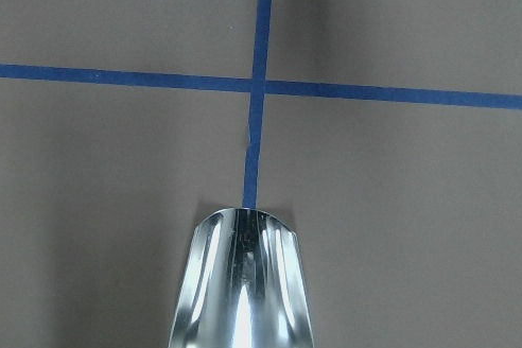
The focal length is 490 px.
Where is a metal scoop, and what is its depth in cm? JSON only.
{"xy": [238, 329], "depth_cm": 33.7}
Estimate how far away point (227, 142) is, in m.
0.360
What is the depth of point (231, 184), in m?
0.361
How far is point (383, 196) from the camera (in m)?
0.356
